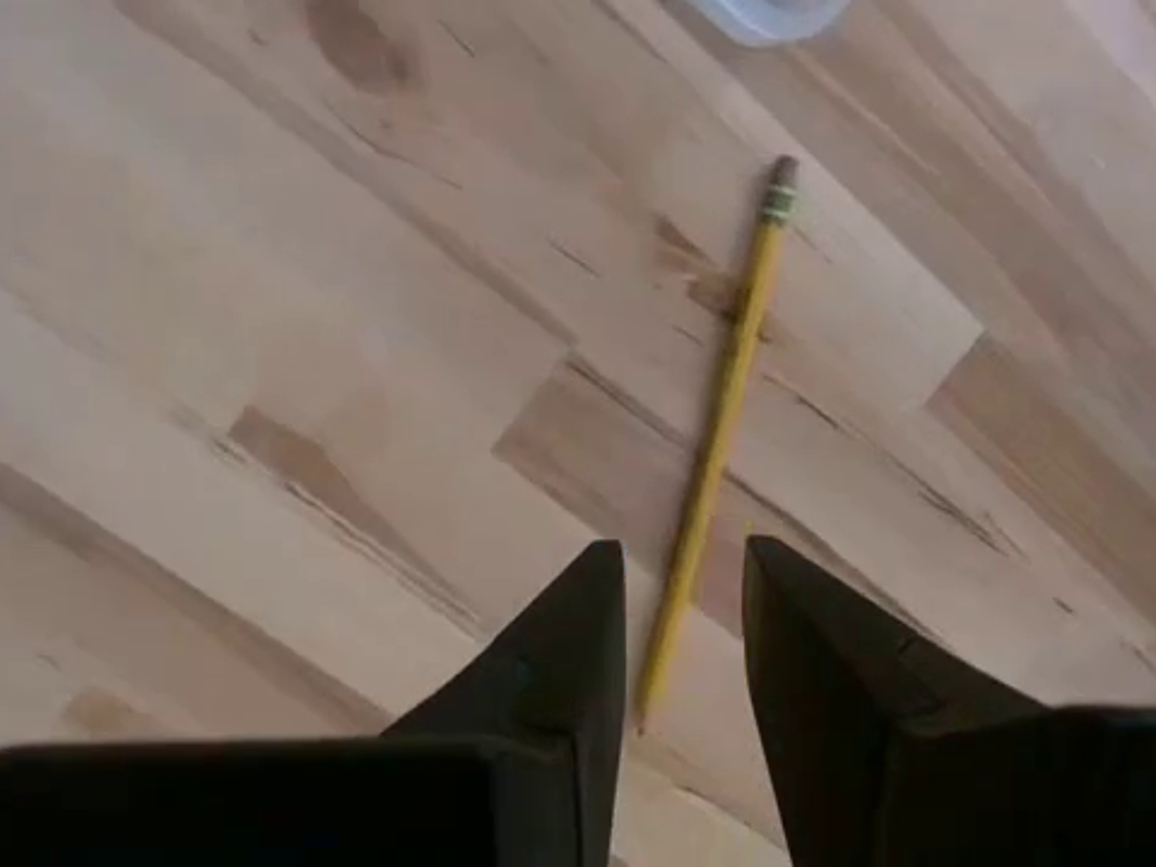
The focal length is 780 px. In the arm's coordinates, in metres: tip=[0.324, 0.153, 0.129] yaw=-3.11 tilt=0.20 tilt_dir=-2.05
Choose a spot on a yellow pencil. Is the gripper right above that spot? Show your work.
Yellow pencil: at (779, 191)
Going straight down, the gripper lands at: (594, 414)
Offset right in the image: about 0.056 m
Offset up in the image: about 0.067 m
Image right, in the arm's axes = (cos(yaw), sin(yaw)) = (cos(-3.11), sin(-3.11)) = (-1.000, -0.032)
Image up, in the arm's axes = (-sin(yaw), cos(yaw)) = (0.032, -1.000)
Move = offset right * image right + offset up * image up = 0.056 * (-1.000, -0.032) + 0.067 * (0.032, -1.000) = (-0.054, -0.069) m
Target = tip + move = (0.324, 0.153) + (-0.054, -0.069) = (0.270, 0.084) m
Distance to move = sqrt((-0.054)^2 + (-0.069)^2) = 0.088 m
Lined up (within 0.02 m)? 0.088 >= 0.02, so no
